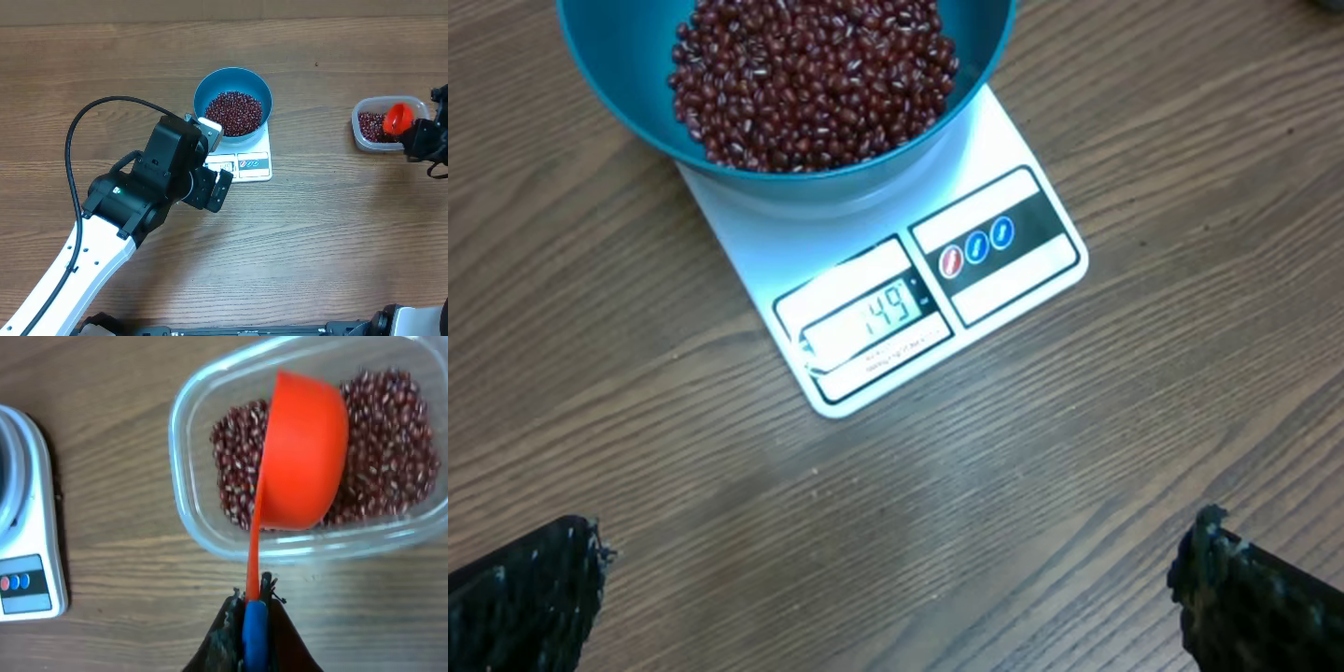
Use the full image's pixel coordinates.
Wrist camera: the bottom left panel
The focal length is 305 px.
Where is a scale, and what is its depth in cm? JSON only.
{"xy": [22, 522], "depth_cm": 28.9}
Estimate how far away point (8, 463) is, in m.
0.272
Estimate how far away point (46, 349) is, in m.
0.322
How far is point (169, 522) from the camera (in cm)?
26.5
